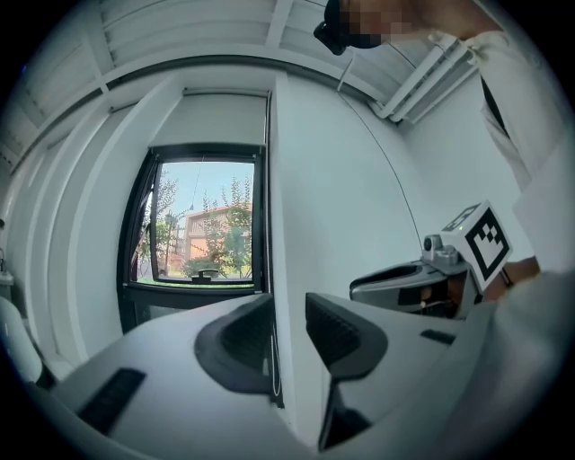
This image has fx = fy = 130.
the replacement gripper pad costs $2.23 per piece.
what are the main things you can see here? gripper jaws, a window, white walls, a cube with a black and white marker, part of a person
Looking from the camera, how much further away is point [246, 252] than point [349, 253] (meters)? 0.362
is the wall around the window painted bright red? no, the wall is a pale white colour.
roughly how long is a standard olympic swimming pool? 50 metres
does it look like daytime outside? yes, it's bright out
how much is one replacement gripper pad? one replacement gripper pad costs $2.23.
